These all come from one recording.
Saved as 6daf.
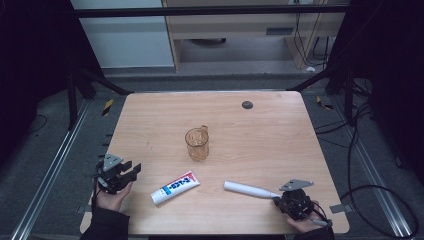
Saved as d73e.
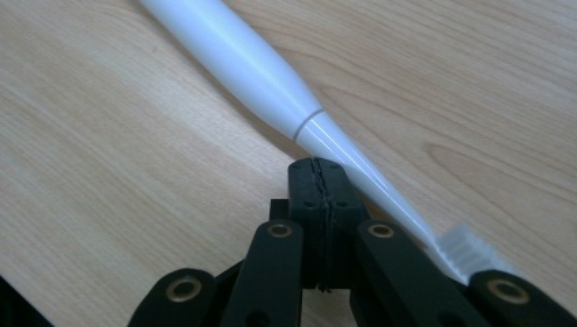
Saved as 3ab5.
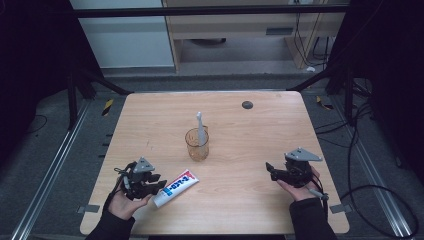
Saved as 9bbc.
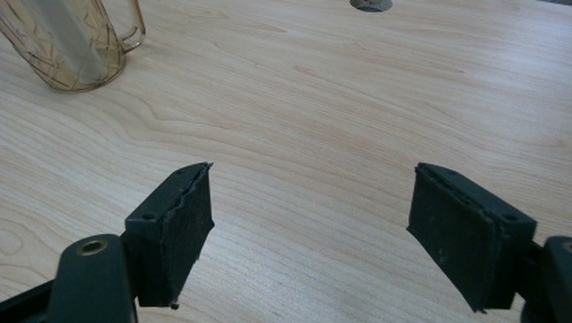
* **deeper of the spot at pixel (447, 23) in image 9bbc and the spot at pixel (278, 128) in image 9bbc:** spot at pixel (447, 23) in image 9bbc
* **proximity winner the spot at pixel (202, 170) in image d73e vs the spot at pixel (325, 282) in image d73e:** spot at pixel (325, 282) in image d73e
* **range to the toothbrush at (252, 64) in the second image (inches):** 4.1
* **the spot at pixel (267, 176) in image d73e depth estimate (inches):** 4.7
